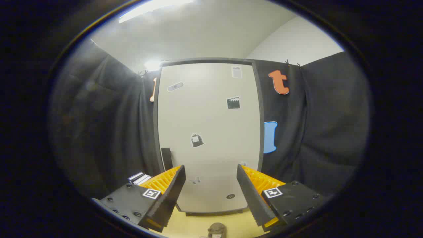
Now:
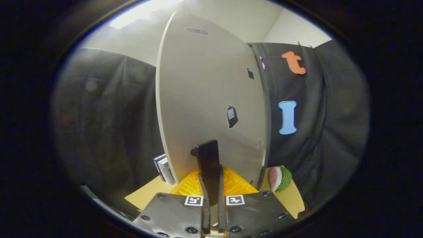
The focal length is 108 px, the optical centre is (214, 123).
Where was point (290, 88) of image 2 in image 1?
[273, 108]
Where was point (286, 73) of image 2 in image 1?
[270, 93]
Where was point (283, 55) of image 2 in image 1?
[269, 74]
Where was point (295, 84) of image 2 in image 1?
[278, 104]
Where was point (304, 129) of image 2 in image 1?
[283, 147]
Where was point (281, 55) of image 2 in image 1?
[268, 74]
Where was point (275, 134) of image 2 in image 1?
hidden
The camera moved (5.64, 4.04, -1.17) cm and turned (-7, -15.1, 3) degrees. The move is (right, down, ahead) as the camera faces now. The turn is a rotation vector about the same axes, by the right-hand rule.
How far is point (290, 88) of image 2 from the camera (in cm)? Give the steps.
Same point in image 1: (273, 108)
Lens distortion: too large to triangulate
Estimated depth ≈ 64.9 cm
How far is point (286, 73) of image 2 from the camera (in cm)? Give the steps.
Same point in image 1: (270, 93)
Lens distortion: too large to triangulate
Estimated depth ≈ 63.2 cm
